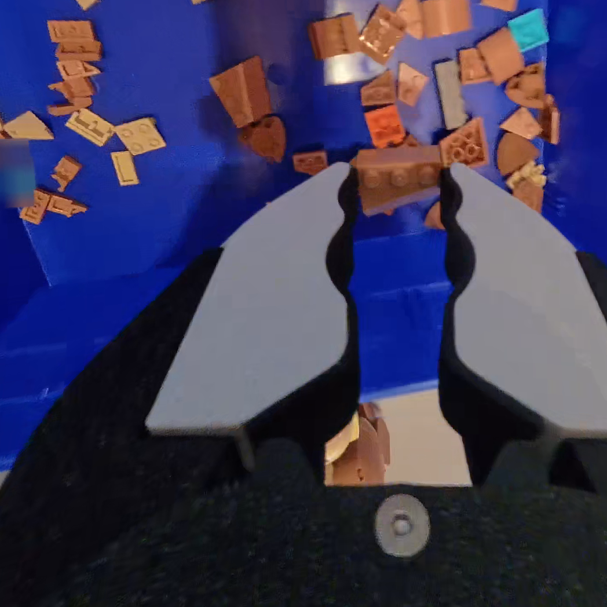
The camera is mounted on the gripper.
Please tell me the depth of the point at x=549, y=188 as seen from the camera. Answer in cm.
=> 22.0
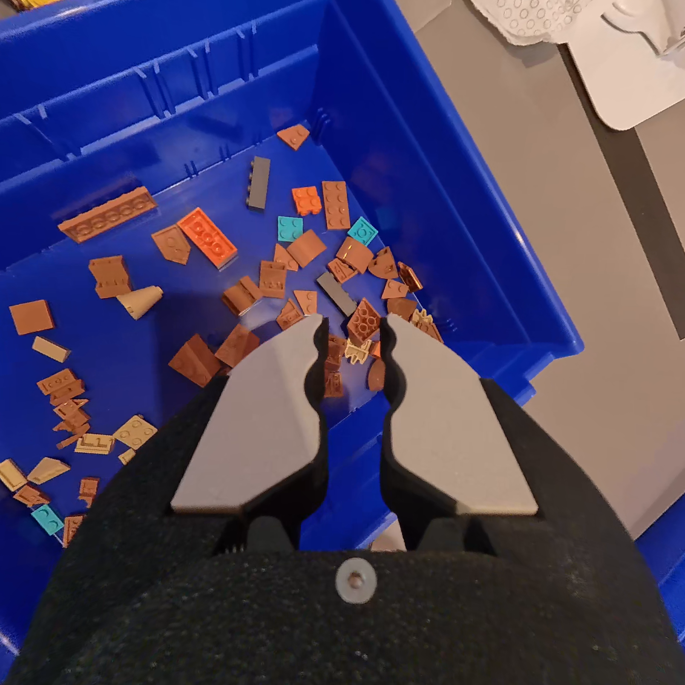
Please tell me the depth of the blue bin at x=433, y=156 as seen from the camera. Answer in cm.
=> 16.6
